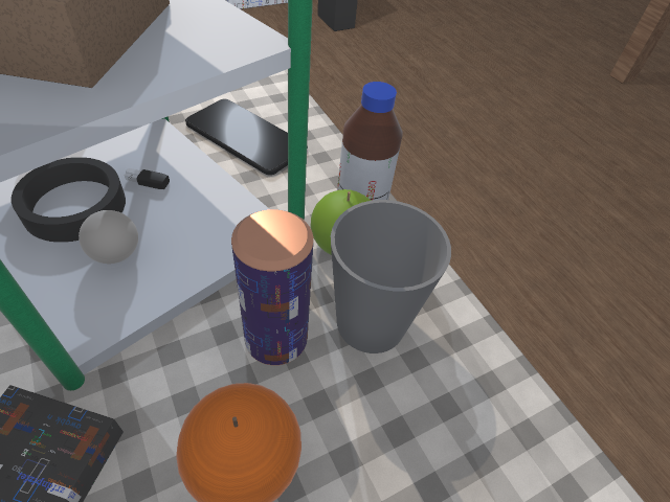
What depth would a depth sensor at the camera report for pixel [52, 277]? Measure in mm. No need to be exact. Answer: 416 millimetres
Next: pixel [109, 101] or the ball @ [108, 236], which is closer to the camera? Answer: pixel [109, 101]
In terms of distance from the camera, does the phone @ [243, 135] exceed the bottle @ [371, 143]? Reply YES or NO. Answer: YES
